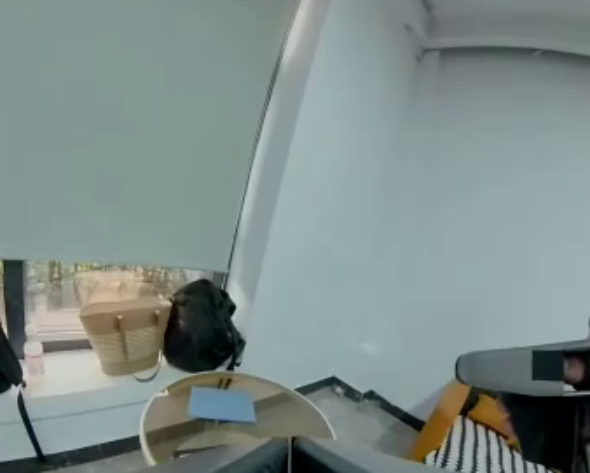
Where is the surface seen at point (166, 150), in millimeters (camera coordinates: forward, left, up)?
(1066, 525, 376)

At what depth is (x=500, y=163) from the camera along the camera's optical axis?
1.596 meters

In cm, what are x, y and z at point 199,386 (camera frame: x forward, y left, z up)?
(83.1, 35.8, -54.0)

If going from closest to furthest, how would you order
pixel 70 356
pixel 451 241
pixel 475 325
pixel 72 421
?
pixel 72 421, pixel 70 356, pixel 475 325, pixel 451 241

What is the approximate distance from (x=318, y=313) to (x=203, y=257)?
77.0 centimetres

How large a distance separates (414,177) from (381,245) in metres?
0.580

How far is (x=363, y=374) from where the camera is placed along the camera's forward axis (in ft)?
5.997

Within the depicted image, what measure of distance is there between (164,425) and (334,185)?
4.450 feet

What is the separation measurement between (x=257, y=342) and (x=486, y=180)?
5.936 ft

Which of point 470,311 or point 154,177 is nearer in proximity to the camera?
point 154,177

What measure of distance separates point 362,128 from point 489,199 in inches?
37.79

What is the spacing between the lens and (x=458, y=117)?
1838 mm

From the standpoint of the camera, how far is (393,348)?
5.801 ft

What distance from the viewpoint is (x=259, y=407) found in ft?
2.630

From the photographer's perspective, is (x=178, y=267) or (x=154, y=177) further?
(x=178, y=267)

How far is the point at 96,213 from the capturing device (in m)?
0.889

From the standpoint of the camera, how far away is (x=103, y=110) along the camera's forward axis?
865 millimetres

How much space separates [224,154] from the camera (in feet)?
4.148

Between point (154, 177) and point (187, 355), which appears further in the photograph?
point (154, 177)

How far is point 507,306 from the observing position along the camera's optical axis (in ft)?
4.523

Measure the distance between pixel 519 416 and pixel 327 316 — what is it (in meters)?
1.560

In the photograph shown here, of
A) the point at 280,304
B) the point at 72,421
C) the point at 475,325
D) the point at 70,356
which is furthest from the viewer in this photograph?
the point at 475,325

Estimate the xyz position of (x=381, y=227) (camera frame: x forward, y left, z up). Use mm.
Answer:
(1934, -631, 78)
